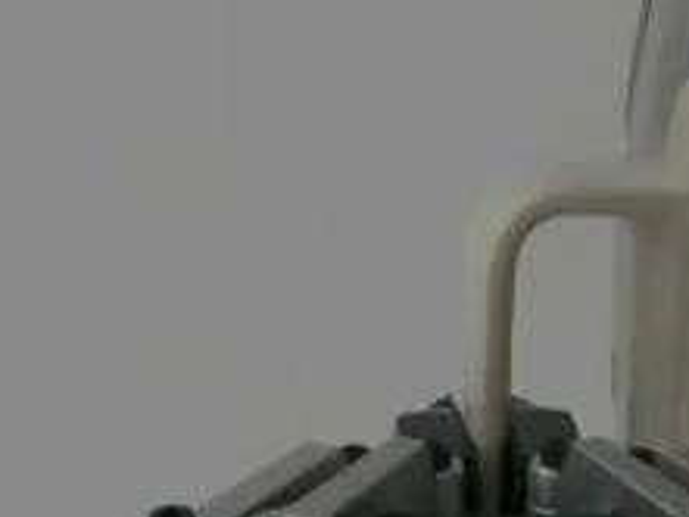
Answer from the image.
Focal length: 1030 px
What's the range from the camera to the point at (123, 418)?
~493 millimetres
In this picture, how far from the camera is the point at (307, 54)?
~445 millimetres
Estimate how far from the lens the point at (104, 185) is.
~460 millimetres
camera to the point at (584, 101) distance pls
~455 millimetres
